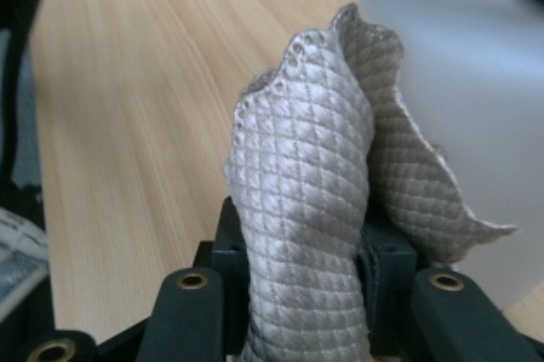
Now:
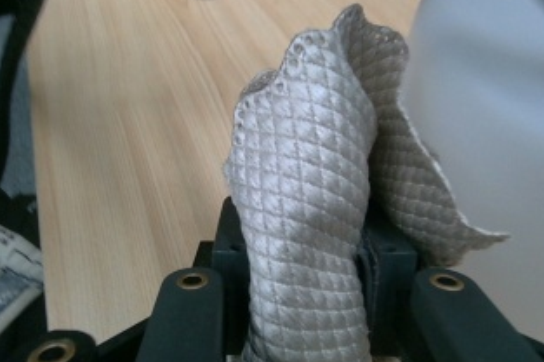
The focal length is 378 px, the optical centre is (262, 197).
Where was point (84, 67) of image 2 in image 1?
[85, 59]
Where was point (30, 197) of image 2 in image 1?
[37, 187]
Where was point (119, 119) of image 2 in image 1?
[118, 106]
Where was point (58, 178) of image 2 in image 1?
[61, 162]
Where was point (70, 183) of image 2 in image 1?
[73, 166]
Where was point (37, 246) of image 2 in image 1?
[44, 231]
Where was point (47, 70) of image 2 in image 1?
[50, 63]
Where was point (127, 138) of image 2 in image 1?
[126, 123]
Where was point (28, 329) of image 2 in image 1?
[40, 305]
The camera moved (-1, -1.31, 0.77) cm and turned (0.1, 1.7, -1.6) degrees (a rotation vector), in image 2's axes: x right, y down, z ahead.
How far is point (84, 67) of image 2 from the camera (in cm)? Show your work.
Same point in image 1: (85, 59)
Lens distortion: small
Without the rotation = (85, 59) rotated by (-0.1, -1.7, 1.6) degrees = (75, 53)
Shift in y = 53 - 67 = -14 px
Pixels from centre = 53 - 197 = -144 px
Depth = (focal length · move down - pixels from centre · move ahead) / shift = (378 · (-1.31) - (-144) · 0.77) / (-14) = (-495.18 - (-110.88)) / (-14) = -384.3 / (-14) = 27.4 cm
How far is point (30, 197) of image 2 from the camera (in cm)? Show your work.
Same point in image 1: (37, 187)
Lens distortion: small
Without the rotation = (37, 187) rotated by (-0.1, -1.7, 1.6) degrees = (22, 181)
Shift in y = 181 - 197 = -16 px
Pixels from centre = 181 - 197 = -16 px
Depth = (focal length · move down - pixels from centre · move ahead) / shift = (378 · (-1.31) - (-16) · 0.77) / (-16) = (-495.18 - (-12.32)) / (-16) = -482.86 / (-16) = 30.2 cm
